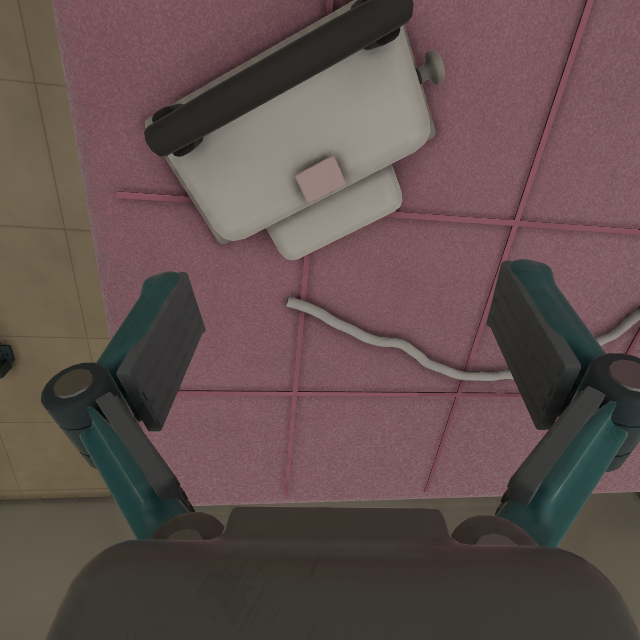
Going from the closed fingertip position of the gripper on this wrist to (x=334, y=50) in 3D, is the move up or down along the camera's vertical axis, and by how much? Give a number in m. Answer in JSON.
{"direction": "up", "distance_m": 0.141}

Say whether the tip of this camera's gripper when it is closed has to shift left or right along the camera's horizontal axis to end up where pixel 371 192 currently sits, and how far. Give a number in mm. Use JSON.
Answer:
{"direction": "right", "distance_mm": 40}

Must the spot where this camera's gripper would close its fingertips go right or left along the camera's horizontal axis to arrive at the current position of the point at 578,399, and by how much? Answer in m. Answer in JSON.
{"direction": "right", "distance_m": 0.045}

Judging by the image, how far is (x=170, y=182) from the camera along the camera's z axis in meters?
0.401

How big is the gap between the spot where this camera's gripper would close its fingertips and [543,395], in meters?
0.065

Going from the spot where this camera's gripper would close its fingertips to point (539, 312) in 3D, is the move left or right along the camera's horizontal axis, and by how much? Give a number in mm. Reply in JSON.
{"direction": "right", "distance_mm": 49}

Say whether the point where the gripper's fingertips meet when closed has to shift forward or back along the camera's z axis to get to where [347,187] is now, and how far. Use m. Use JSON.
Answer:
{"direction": "forward", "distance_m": 0.234}

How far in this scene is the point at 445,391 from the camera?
0.574 meters

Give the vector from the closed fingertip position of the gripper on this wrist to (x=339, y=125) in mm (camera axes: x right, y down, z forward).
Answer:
(8, -145, 189)

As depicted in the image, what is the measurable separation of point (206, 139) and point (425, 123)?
175mm

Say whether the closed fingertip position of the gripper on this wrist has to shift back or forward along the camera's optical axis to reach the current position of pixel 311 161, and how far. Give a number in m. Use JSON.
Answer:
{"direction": "forward", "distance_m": 0.200}

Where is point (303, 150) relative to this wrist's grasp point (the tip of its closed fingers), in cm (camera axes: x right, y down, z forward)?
(-2.0, -12.8, 19.5)

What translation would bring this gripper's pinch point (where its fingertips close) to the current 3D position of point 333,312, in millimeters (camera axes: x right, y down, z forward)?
(9, -1, 356)

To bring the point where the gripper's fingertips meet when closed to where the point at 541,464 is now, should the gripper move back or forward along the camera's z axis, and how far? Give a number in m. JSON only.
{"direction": "back", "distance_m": 0.062}

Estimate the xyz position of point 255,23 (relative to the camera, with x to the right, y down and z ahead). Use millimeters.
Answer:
(-54, -248, 346)

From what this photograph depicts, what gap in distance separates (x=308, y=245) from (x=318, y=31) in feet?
0.619

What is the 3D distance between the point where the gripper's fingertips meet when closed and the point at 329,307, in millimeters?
352

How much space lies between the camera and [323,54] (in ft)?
0.752

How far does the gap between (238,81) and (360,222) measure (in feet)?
0.598

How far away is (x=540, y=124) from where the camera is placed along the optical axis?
412mm
